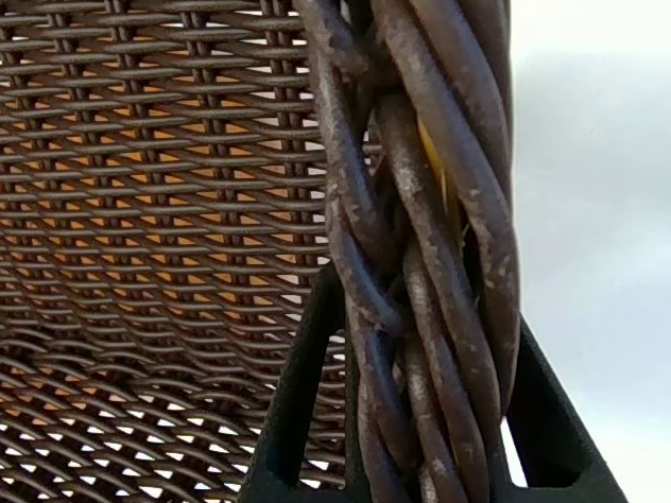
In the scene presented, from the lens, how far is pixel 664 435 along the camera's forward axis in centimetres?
30.6

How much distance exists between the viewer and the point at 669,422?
1.002 feet

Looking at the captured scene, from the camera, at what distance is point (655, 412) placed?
0.308 m

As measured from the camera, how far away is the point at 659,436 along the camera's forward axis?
1.005 feet
